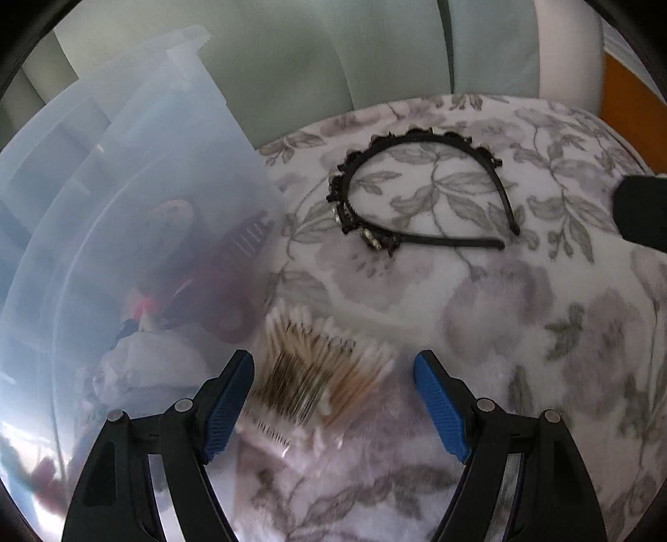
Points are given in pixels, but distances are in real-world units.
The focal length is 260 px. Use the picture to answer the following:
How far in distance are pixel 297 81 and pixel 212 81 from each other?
0.135 metres

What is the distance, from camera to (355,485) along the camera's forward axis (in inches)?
3.78

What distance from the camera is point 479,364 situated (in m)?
0.103

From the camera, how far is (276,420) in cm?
9.6

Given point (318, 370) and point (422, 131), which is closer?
point (318, 370)

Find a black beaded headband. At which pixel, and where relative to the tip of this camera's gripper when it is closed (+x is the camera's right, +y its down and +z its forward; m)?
(417,192), offset (0.062, -0.101, 0.037)

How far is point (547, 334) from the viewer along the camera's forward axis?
0.306 ft

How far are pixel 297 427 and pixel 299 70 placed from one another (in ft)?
0.964

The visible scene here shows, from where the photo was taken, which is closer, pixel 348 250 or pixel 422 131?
pixel 348 250

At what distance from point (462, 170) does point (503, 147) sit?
0.183ft

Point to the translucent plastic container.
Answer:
(125,250)

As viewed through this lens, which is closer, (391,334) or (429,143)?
(391,334)

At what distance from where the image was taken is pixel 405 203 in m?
0.166

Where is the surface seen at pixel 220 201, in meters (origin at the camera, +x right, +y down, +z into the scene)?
(-0.064, -0.049, 0.135)

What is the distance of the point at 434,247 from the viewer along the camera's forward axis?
0.468ft

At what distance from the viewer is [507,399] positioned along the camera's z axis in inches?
3.53

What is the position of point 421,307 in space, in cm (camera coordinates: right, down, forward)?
(4.8, 1.1, 12.9)

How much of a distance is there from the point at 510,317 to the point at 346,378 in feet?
0.287

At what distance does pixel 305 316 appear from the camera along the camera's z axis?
130 mm
